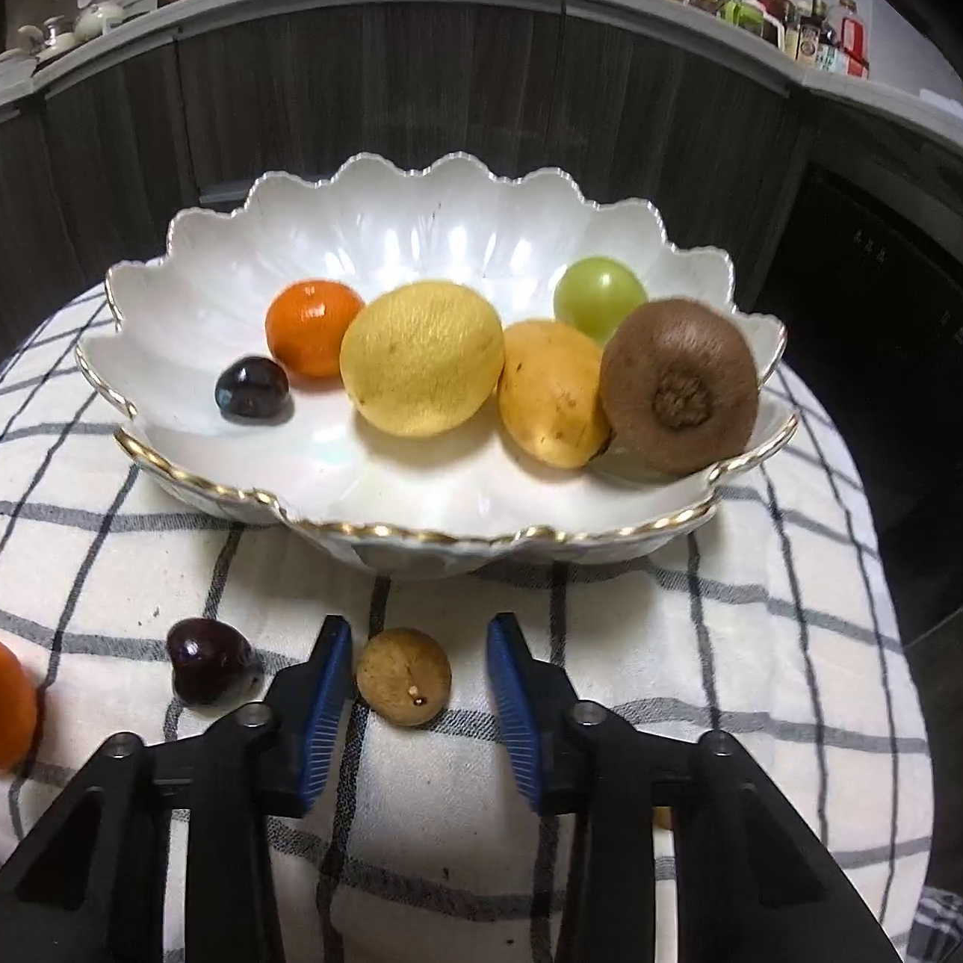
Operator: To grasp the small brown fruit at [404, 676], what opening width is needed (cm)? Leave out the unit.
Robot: 2.5
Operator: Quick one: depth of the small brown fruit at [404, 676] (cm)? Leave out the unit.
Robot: 11.0
